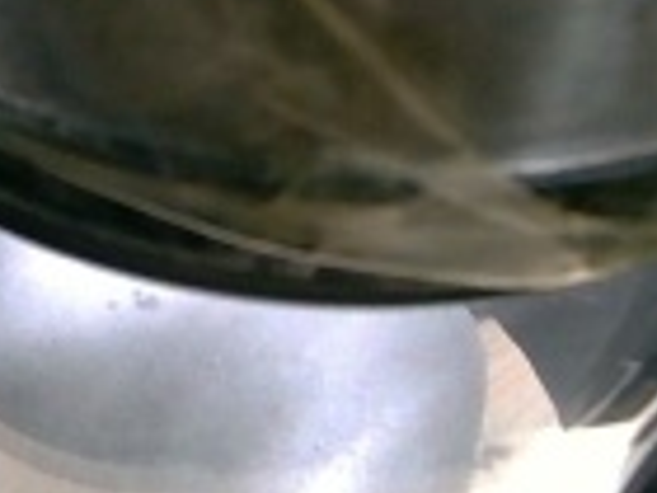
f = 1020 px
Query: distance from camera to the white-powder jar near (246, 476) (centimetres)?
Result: 6.8 cm
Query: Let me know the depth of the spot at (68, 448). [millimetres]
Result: 67 mm
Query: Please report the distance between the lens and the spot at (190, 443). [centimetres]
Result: 6.6 cm
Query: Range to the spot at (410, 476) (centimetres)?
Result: 7.1 cm
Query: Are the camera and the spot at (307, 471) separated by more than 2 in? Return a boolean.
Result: True
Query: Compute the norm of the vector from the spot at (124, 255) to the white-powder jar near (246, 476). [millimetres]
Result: 19 mm
